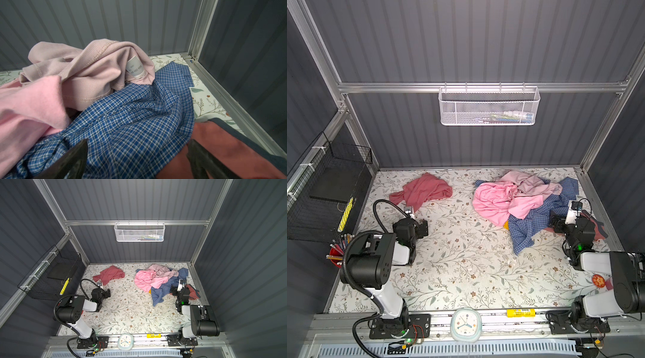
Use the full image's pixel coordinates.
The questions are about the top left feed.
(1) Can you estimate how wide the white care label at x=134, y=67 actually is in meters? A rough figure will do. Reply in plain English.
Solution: The white care label at x=134, y=67 measures 0.03 m across.
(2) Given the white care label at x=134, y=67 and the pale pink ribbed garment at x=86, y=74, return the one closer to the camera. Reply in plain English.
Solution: Of the white care label at x=134, y=67 and the pale pink ribbed garment at x=86, y=74, nearest the camera position is the pale pink ribbed garment.
